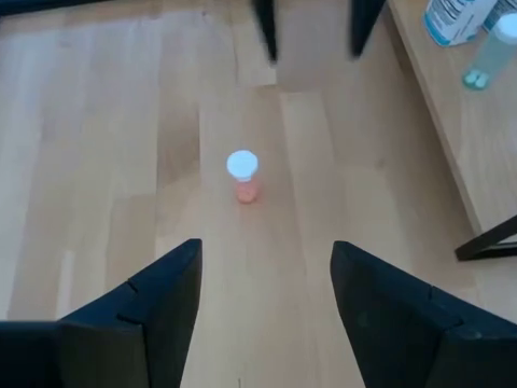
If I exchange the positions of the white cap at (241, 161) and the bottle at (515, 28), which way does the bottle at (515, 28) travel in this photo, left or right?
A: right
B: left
B
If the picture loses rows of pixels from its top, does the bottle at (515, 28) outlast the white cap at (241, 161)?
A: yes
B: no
B
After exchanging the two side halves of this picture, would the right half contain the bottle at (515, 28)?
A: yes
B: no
B
